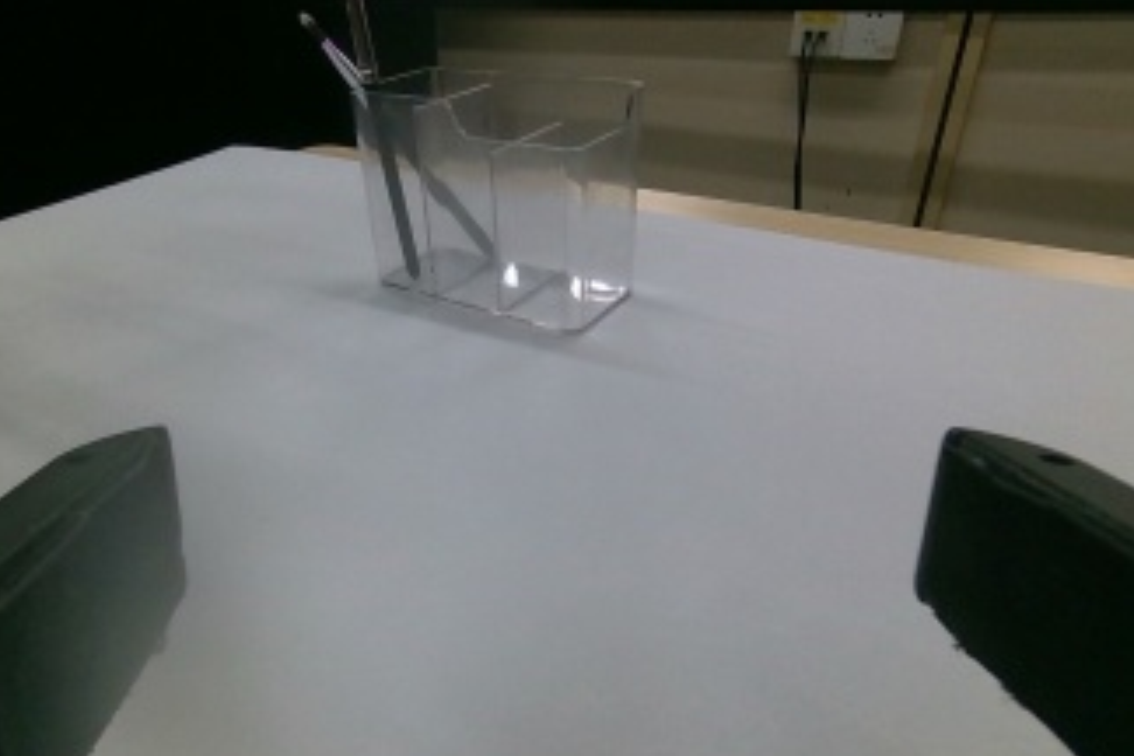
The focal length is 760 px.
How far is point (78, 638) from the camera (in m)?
0.069
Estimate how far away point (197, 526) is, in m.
0.253
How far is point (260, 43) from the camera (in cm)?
108.9
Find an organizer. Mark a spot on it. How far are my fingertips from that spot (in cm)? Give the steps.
Where the fingertips would meet: at (538, 445), depth ≈ 11.2 cm
Organizer: at (502, 194), depth ≈ 33.1 cm
Forward = object depth − fingertip depth = 33.1 − 11.2 = 21.9 cm
Right of the fingertips ≈ 0.2 cm
Down from the fingertips ≈ -9.6 cm
Total distance = √(forward² + right² + down²) = √(21.9² + 0.2² + (-9.6)²) = 23.9 cm
